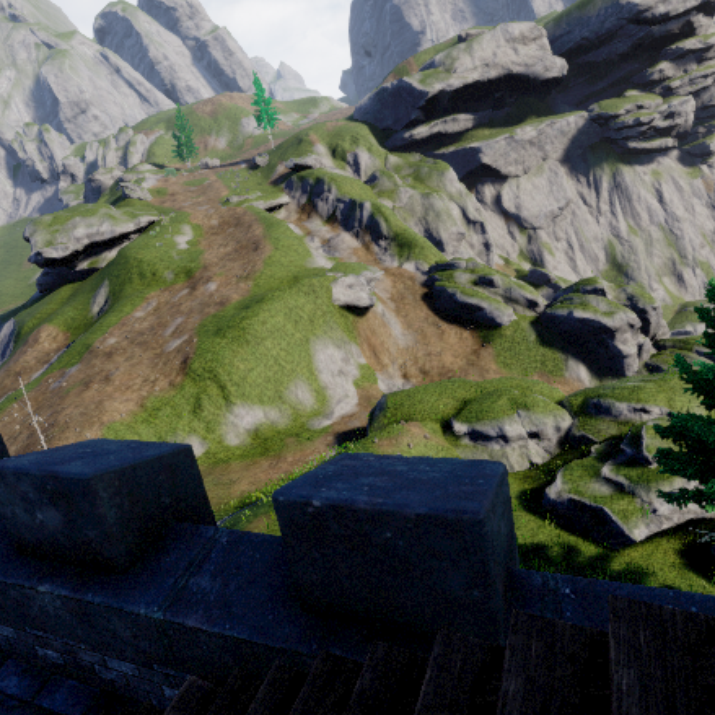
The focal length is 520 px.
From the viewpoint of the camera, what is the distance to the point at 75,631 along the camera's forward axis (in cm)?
454

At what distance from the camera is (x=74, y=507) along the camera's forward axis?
430 centimetres

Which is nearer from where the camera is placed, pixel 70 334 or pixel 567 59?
pixel 70 334

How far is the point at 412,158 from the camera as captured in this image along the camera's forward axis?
2586 inches

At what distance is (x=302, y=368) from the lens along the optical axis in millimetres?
33852

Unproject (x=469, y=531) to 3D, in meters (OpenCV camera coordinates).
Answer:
(0.61, 0.95, 3.13)

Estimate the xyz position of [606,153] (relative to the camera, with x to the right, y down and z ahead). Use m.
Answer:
(32.53, -27.06, 69.40)

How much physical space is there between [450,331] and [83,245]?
3792 centimetres

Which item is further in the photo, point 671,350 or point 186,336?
point 671,350

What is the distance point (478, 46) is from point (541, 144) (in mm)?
15080

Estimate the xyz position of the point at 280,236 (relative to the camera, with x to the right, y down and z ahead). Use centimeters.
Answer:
(-691, -1084, 4514)

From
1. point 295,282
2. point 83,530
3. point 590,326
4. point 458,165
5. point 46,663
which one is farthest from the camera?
point 458,165

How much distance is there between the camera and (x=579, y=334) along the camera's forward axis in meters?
37.7

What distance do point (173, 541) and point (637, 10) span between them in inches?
3197

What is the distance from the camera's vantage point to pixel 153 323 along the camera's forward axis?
122 ft

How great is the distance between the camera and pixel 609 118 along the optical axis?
66.8m

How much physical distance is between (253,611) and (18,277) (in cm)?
8524

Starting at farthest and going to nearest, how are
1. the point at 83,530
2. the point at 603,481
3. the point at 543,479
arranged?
the point at 543,479
the point at 603,481
the point at 83,530

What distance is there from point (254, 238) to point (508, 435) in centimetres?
2966

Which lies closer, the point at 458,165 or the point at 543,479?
the point at 543,479

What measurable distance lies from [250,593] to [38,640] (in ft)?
7.86

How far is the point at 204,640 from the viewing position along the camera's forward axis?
3.94 meters

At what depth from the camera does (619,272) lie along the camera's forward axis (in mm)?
68433
